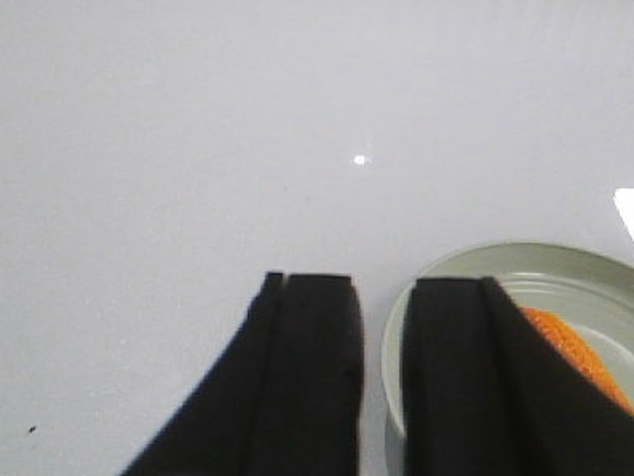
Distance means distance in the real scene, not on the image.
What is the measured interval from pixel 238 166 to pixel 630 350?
0.281 metres

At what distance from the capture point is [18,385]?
1.354ft

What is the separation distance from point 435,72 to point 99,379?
0.394 meters

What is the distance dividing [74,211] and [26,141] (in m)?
0.086

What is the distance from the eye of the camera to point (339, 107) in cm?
62.0

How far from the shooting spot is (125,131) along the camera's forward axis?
577 mm

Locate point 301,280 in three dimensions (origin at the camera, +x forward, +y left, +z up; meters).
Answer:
(0.110, 0.002, -0.006)

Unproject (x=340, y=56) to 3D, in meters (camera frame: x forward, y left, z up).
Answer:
(0.682, -0.020, 0.160)

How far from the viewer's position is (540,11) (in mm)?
786

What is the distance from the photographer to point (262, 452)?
0.254 feet

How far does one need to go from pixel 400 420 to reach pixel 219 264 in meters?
0.160

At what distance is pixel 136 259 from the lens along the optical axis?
48.1 cm

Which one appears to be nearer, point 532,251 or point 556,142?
point 532,251

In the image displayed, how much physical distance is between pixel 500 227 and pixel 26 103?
14.07 inches

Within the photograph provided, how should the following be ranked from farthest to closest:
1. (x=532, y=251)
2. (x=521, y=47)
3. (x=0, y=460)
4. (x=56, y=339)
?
(x=521, y=47), (x=532, y=251), (x=56, y=339), (x=0, y=460)

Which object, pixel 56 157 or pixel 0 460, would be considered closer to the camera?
pixel 0 460

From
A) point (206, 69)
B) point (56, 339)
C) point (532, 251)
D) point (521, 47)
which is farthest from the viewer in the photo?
point (521, 47)

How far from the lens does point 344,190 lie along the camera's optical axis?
54.0 cm

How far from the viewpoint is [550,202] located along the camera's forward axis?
544 millimetres

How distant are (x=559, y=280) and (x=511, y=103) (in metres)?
0.227

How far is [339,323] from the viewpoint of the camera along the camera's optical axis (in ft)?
0.325

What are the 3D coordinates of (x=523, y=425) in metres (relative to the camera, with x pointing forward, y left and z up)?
(0.081, -0.021, -0.019)

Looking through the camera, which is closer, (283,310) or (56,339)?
(283,310)
